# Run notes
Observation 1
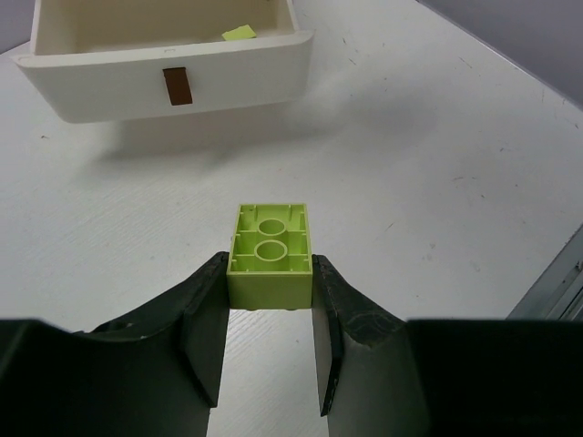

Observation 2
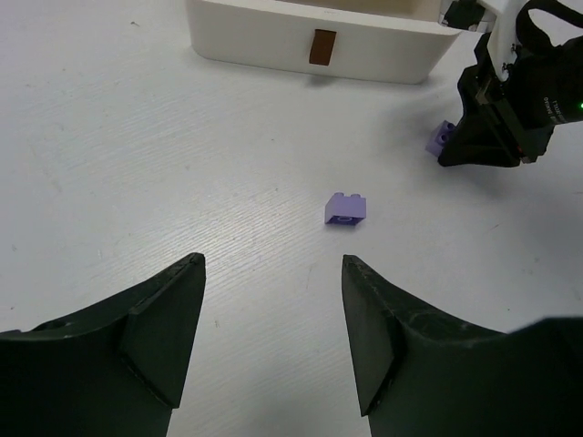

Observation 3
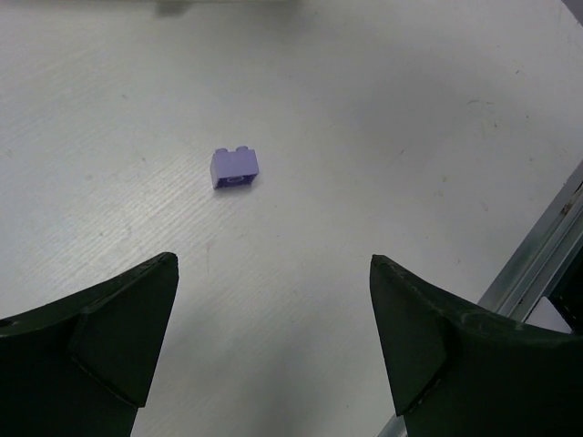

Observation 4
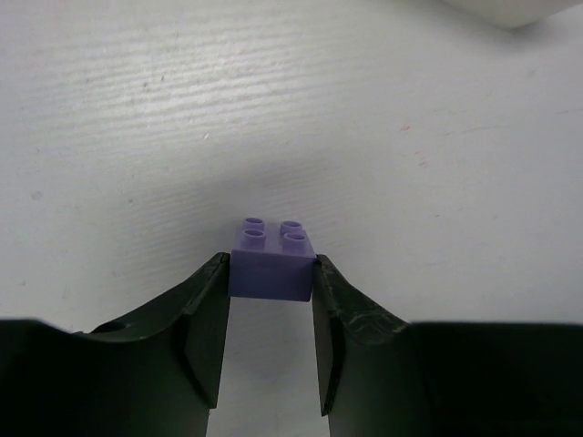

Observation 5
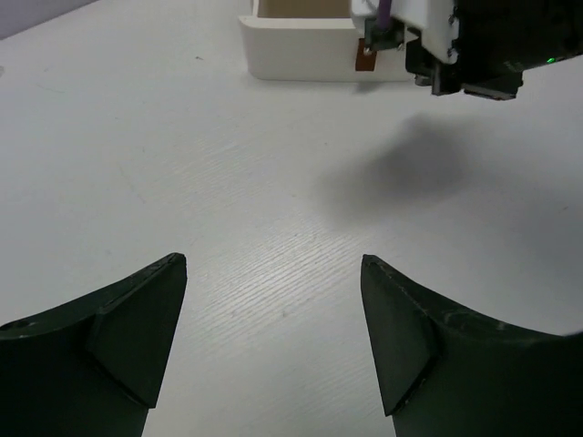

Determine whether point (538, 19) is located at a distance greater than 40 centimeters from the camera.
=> no
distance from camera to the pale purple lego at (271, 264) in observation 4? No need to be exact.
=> I'd say 14 centimeters.
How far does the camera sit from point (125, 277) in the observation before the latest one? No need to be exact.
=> Somewhere near 18 centimeters.
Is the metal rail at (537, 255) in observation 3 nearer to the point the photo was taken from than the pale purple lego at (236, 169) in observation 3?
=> no
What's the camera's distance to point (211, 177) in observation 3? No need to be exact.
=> Approximately 29 centimeters.
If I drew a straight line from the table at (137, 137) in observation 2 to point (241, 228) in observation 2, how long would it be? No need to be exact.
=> I get 14 centimeters.
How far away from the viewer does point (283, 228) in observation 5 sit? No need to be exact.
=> The camera is 37 centimeters from point (283, 228) in observation 5.
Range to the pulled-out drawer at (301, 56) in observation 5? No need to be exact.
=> Maybe 39 centimeters.
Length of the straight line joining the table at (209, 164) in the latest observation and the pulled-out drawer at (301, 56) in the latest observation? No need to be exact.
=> About 15 centimeters.
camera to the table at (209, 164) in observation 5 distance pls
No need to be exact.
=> Approximately 39 centimeters.
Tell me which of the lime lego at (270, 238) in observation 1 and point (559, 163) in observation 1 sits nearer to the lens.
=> The lime lego at (270, 238) in observation 1 is nearer.
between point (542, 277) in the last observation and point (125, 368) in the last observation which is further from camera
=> That would be point (542, 277) in the last observation.
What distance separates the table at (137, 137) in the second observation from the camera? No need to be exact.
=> About 35 centimeters from the camera.
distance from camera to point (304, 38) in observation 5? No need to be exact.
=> Point (304, 38) in observation 5 sits about 37 centimeters away.
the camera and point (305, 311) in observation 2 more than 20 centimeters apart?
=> yes
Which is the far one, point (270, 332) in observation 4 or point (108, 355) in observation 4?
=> My answer is point (270, 332) in observation 4.
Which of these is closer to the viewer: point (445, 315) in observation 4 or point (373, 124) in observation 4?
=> The nearer one is point (373, 124) in observation 4.
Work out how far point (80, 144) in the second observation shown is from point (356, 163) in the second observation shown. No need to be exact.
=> Somewhere around 27 centimeters.
